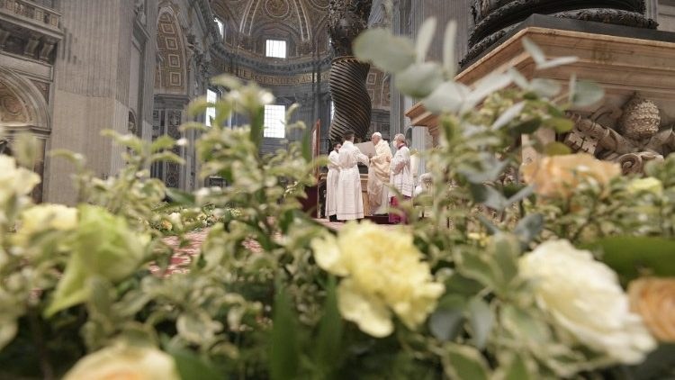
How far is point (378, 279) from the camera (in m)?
0.243
